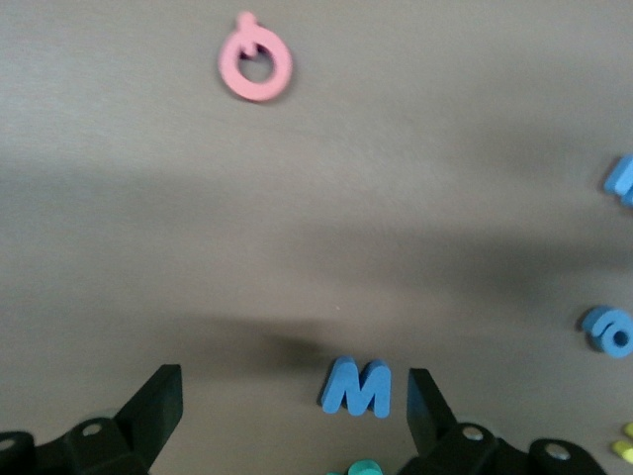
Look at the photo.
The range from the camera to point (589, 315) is 23 cm.
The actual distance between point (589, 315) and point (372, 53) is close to 20 cm.
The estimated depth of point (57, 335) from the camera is 19 cm.
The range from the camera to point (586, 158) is 21 cm.
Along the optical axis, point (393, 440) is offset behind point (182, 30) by 5 cm.
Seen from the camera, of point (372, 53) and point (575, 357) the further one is point (575, 357).
